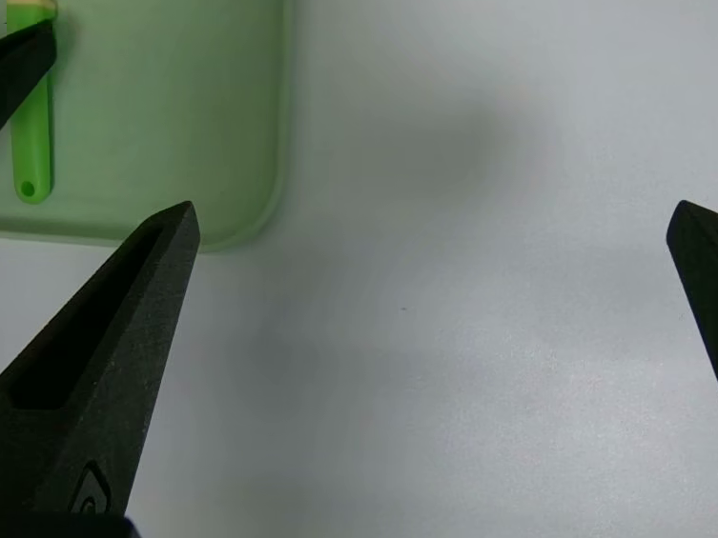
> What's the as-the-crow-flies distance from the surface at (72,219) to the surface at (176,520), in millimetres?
That's roughly 137 millimetres.
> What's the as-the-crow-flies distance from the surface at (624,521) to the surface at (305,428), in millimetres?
That's roughly 132 millimetres.
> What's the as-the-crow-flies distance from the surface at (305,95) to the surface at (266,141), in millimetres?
That's roughly 24 millimetres.
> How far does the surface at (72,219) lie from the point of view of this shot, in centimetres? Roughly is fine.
Its depth is about 26 centimetres.
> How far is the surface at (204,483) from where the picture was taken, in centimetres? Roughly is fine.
Roughly 27 centimetres.
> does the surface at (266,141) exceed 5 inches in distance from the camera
Yes.
